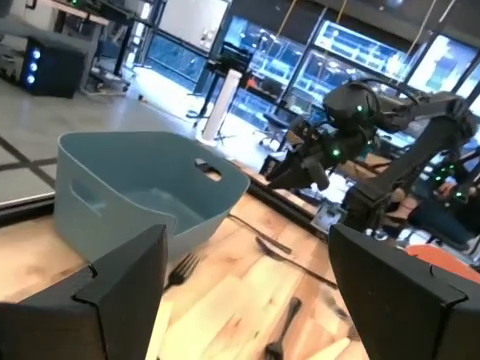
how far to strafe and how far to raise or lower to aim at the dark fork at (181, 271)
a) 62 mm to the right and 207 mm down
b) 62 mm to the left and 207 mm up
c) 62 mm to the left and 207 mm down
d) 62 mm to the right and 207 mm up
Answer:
c
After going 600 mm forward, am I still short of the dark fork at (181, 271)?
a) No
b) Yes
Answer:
a
